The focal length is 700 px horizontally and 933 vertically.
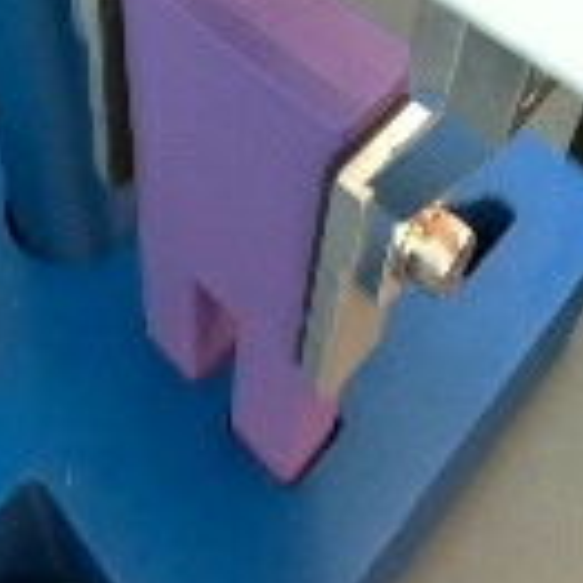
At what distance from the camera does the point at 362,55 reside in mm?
128

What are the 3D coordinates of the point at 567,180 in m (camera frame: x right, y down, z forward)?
(0.083, -0.025, 0.231)

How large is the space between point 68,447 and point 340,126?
0.316 ft

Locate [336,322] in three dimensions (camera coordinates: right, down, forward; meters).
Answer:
(0.008, 0.005, 0.132)

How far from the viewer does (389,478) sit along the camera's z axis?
0.173 metres

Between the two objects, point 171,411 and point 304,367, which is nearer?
point 304,367

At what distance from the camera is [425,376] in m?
0.189

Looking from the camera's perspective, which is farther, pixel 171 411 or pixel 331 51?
pixel 171 411

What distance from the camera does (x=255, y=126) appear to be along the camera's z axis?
130mm

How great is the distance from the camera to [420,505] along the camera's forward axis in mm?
175

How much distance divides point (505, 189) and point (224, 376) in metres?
0.100

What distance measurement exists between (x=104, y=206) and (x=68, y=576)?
0.083 m

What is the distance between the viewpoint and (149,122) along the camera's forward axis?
0.500ft

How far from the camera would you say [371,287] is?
12.4cm

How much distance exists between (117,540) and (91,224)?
72 mm

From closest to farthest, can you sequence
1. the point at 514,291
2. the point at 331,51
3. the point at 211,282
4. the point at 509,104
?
the point at 509,104 < the point at 331,51 < the point at 211,282 < the point at 514,291

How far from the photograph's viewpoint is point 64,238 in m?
0.195

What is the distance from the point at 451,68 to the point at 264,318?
2.41 inches

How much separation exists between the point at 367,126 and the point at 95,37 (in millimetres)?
62

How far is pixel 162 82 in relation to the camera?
0.144 metres

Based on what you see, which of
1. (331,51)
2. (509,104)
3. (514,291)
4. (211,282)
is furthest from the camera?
(514,291)

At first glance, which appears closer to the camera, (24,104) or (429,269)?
(429,269)

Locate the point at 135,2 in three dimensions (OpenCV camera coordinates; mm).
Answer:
(-31, -43, 139)
